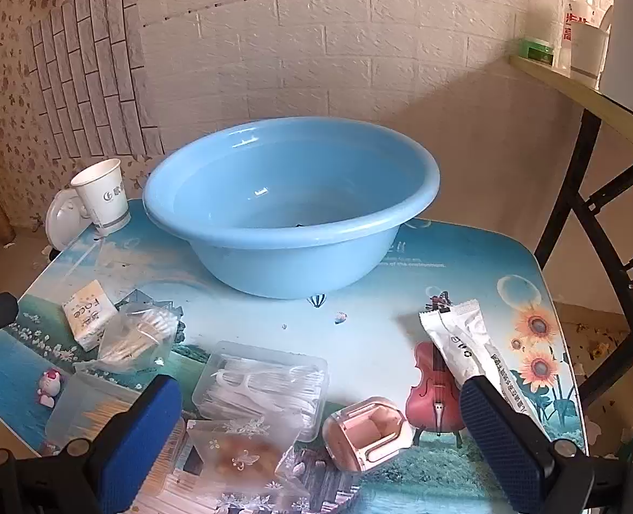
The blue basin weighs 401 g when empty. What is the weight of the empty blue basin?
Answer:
401 g
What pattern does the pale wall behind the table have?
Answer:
A raised brick pattern
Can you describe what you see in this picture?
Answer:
A large light blue plastic basin sits on a table with a colorful printed top, surrounded by a paper cup, clear plastic containers, small packets and other little items, with your two gripper fingers at the lower edges.
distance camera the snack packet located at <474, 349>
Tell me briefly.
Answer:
Approximately 216 millimeters.
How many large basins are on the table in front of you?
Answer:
There is one large basin on the table.
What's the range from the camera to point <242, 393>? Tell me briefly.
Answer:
190 millimeters from the camera.
